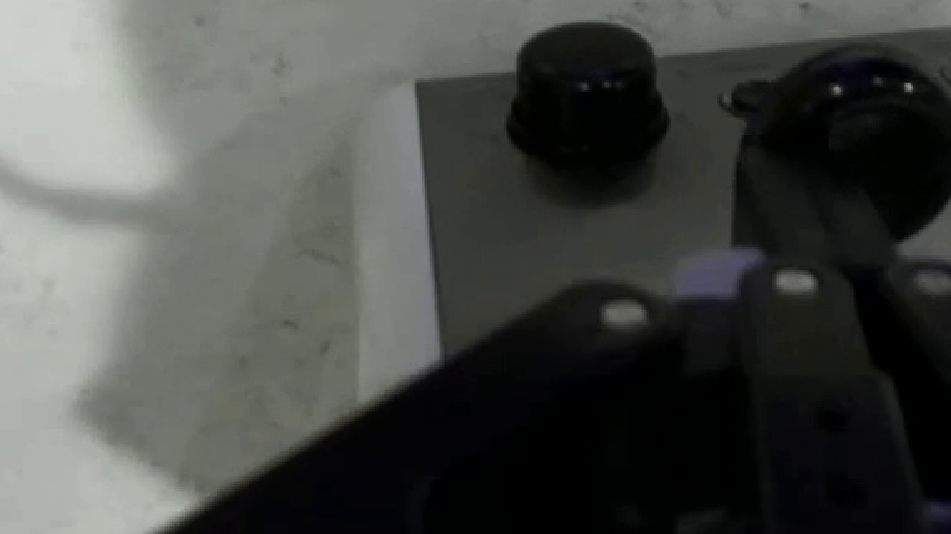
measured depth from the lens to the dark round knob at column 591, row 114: 21 cm
